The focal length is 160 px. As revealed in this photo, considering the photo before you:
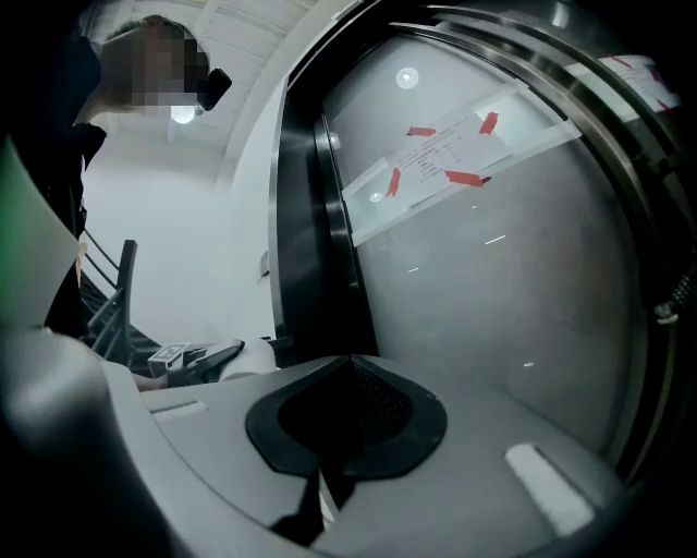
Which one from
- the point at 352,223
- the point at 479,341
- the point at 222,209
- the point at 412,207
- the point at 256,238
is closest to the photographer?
the point at 479,341

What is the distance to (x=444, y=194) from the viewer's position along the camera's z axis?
346 millimetres

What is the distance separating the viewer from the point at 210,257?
2.736 meters

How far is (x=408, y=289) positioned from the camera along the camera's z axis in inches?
16.32

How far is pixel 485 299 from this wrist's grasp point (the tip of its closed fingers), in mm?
343

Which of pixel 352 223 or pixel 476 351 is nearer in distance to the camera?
pixel 476 351

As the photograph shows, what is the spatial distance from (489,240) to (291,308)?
19.79 inches

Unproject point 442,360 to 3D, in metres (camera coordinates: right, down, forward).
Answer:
(0.225, 0.207, 0.339)

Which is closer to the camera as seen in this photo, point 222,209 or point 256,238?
point 256,238

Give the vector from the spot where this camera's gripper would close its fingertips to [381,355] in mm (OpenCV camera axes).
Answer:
(105, 193, 355)

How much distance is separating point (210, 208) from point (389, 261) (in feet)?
14.022

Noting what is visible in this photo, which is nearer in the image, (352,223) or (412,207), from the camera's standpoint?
(412,207)

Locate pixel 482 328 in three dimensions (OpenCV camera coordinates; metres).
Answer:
(0.284, 0.116, 0.284)

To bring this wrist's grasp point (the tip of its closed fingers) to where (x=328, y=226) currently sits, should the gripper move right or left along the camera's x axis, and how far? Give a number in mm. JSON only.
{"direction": "left", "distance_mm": 75}

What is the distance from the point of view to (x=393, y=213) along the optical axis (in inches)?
17.72

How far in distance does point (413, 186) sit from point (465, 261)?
0.794ft

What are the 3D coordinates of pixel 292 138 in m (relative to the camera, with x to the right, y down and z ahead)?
(-0.277, -0.659, 0.644)

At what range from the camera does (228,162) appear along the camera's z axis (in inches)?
127.84

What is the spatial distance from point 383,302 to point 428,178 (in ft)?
1.194

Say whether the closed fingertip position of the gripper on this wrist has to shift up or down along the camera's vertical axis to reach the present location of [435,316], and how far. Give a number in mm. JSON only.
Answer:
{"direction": "down", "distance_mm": 49}

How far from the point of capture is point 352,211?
1.856ft

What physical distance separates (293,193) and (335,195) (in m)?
0.164

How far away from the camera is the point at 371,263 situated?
502 millimetres

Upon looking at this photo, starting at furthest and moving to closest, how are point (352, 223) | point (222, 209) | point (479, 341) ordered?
point (222, 209) → point (352, 223) → point (479, 341)

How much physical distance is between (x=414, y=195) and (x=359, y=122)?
475 millimetres

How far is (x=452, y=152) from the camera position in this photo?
322 mm

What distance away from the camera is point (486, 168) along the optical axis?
0.271 meters
